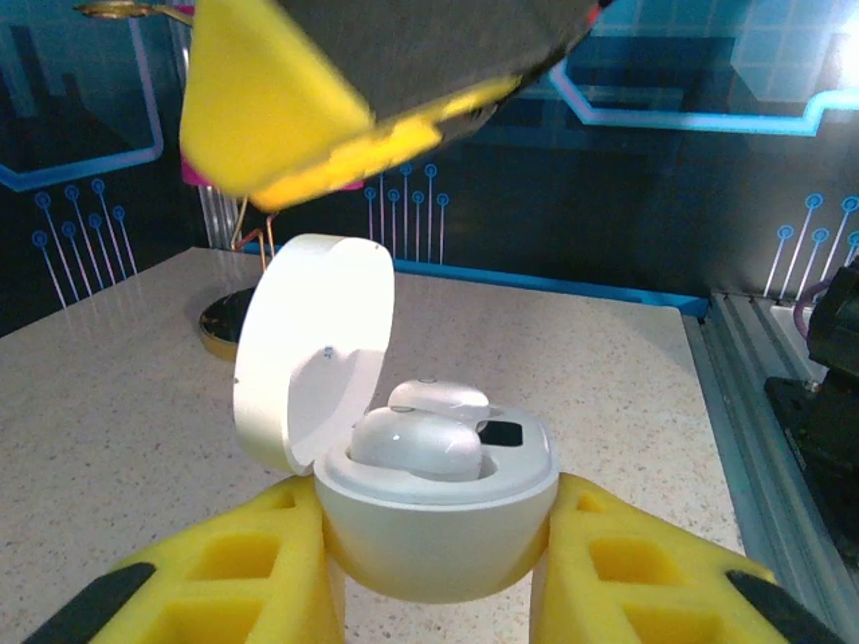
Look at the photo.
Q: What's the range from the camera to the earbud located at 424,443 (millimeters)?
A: Approximately 75 millimeters
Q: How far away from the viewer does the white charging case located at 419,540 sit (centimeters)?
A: Approximately 7 centimeters
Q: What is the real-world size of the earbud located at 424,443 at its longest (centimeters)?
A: Approximately 2 centimeters
